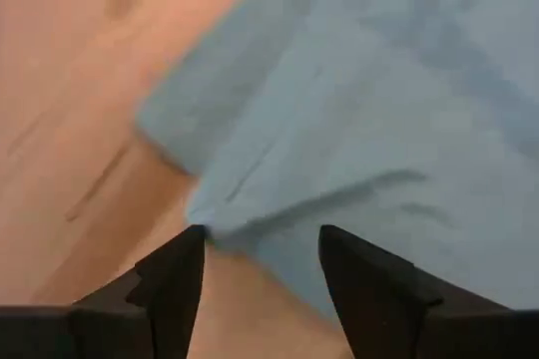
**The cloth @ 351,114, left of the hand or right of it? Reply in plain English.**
To line up with the cloth @ 351,114, the gripper must shift right.

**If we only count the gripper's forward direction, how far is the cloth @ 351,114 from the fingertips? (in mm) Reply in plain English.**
The gripper's remaining advance to be level with the cloth @ 351,114 is 36 millimetres.

